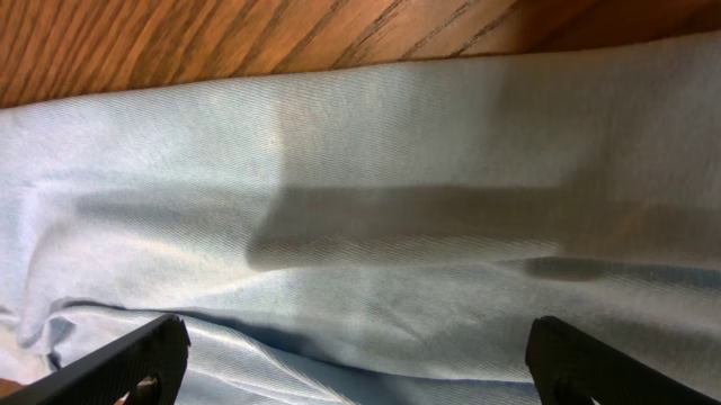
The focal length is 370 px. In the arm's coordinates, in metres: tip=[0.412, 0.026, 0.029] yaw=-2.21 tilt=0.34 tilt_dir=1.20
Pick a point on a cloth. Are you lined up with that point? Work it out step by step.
Cloth: pixel (364, 213)
Going straight down, the gripper lands at: (391, 254)
Error right in the image ~ -0.010 m
Error up in the image ~ 0.014 m
Image right, in the arm's axes = (cos(yaw), sin(yaw)) = (cos(-2.21), sin(-2.21)) = (-0.597, -0.803)
Image up, in the arm's axes = (-sin(yaw), cos(yaw)) = (0.803, -0.597)
Move = error right * image right + error up * image up = -0.010 * (-0.597, -0.803) + 0.014 * (0.803, -0.597) = (0.017, 0.000) m
Goal = tip + move = (0.412, 0.026) + (0.017, 0.000) = (0.429, 0.026) m
Length of the move = sqrt(0.017**2 + 0.000**2) = 0.017 m
Lined up (within 0.02 m)? 0.017 < 0.02, so yes
